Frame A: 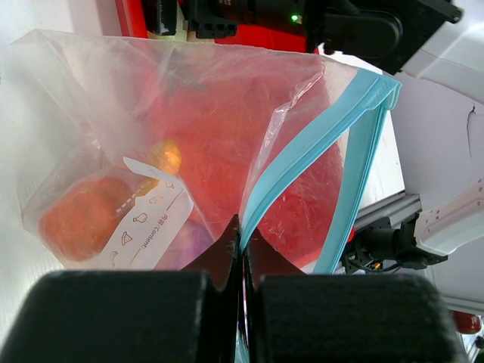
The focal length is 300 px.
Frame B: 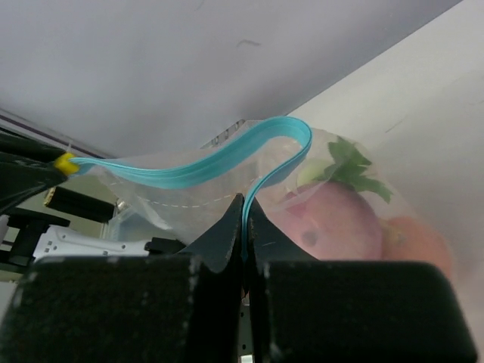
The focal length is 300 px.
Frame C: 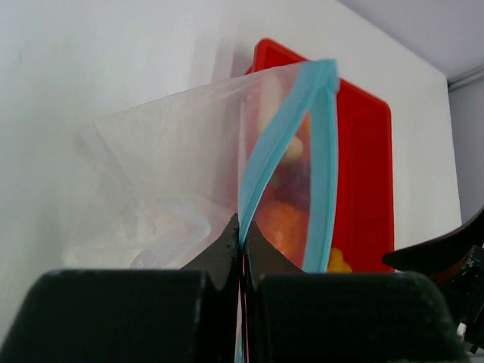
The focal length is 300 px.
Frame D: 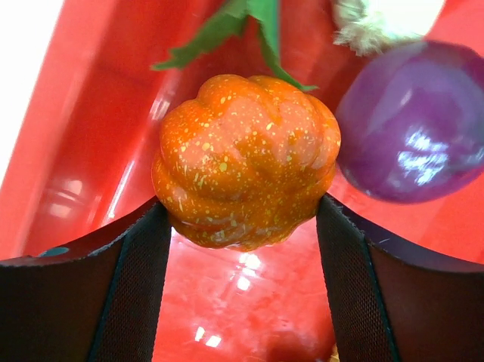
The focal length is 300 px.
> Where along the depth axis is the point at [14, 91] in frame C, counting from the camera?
Approx. 0.312 m.
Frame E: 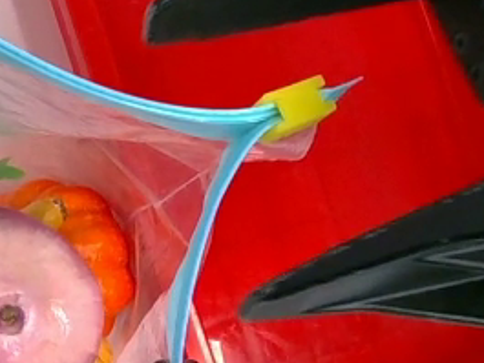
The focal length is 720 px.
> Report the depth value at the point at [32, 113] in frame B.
Approx. 0.541 m.
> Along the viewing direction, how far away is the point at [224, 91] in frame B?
Approx. 0.527 m.
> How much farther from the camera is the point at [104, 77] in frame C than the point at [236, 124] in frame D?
0.259 m.
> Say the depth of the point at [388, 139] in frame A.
Approx. 0.725 m.
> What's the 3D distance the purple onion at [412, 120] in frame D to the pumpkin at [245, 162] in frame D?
Approx. 0.074 m.
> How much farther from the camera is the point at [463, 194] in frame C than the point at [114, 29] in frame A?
0.497 m.
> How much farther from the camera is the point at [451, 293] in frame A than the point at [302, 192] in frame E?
0.330 m.
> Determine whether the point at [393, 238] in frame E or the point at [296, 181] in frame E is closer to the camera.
The point at [393, 238] in frame E.
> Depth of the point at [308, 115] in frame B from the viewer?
Approx. 0.481 m.
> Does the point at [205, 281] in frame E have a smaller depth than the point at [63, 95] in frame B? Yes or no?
Yes.
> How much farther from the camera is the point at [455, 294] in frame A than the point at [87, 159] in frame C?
0.421 m.
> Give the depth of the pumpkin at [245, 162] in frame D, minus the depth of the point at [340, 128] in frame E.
-0.356 m.
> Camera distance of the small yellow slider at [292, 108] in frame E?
Approx. 0.146 m.
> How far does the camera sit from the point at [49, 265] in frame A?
Approx. 0.273 m.
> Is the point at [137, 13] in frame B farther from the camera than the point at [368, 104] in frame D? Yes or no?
Yes.
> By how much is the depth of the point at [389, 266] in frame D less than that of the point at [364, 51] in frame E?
0.410 m.
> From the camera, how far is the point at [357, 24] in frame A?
Approx. 0.221 m.
